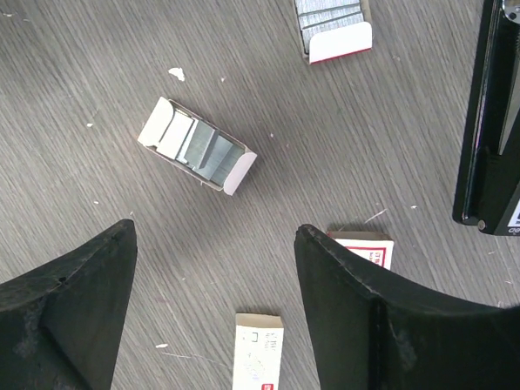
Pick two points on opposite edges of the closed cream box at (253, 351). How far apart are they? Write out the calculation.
True size ≈ 3.1 cm
Endpoints: (234, 351), (281, 353)
Apparent size = √((281 - 234)² + (353 - 351)²) = 47 px
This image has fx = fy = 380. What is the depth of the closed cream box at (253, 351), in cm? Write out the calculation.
Depth = focal length × true size / apparent size = 380 × 3.1 / 47 = 25.1 cm
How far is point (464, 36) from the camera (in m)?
0.218
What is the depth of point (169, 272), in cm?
25.2
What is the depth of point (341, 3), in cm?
20.8
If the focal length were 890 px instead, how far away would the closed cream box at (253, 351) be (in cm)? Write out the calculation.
Depth = focal length × true size / apparent size = 890 × 3.1 / 47 = 58.7 cm
